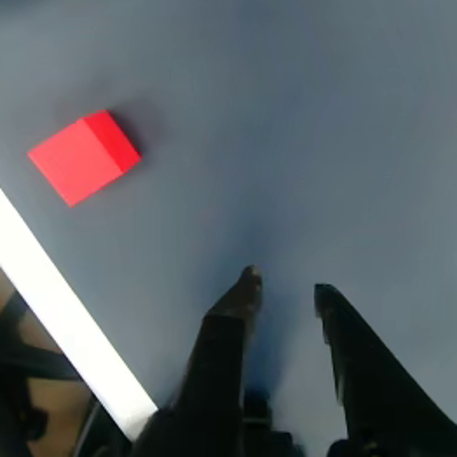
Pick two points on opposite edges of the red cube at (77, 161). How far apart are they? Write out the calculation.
True size ≈ 3.4 cm
Endpoints: (48, 181), (124, 132)
Size in the image = √((124 - 48)² + (181 - 132)²) = 90 px
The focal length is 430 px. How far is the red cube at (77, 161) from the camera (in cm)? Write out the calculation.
Distance = focal length · true size / size in the image = 430 · 3.4 / 90 = 16.2 cm
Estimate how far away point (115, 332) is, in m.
0.203
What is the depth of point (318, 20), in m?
0.177
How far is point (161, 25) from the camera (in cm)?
17.3
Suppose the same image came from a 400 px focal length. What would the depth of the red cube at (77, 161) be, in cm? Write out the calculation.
Distance = focal length · true size / size in the image = 400 · 3.4 / 90 = 15.1 cm
